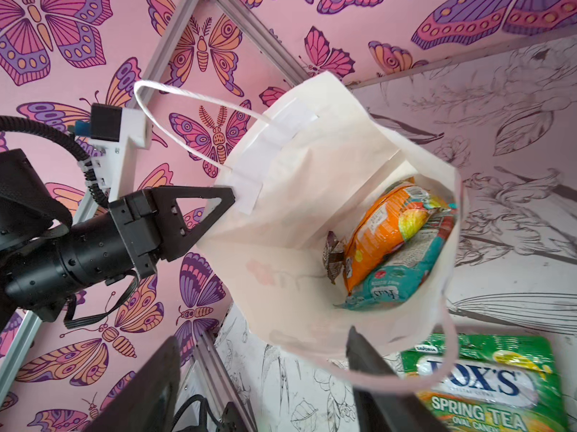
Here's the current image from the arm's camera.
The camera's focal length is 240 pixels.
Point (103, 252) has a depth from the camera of 19.5 centimetres.
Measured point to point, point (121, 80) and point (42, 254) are 42.5 centimetres apart.
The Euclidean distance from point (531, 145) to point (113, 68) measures 68.8 centimetres.
